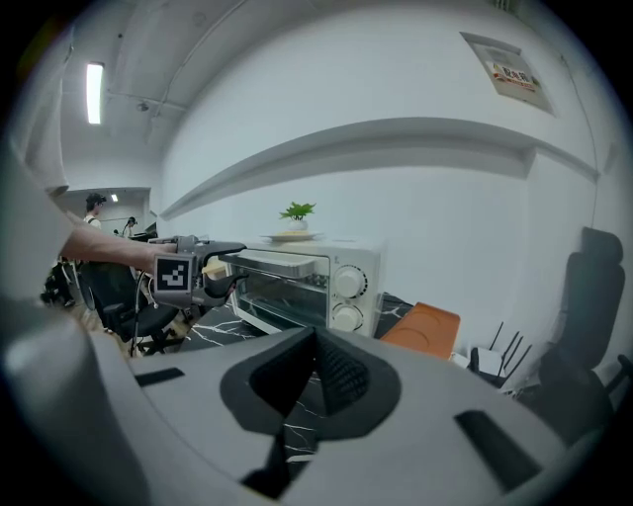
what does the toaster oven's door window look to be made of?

glass

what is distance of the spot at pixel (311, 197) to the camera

0.843m

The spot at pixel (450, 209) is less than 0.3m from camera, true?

nope

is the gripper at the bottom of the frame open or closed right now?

open, nothing between the jaws

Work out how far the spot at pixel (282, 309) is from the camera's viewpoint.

0.335m

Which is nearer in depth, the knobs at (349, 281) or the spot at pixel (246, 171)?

the knobs at (349, 281)

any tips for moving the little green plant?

grip the pot gently, keep it upright

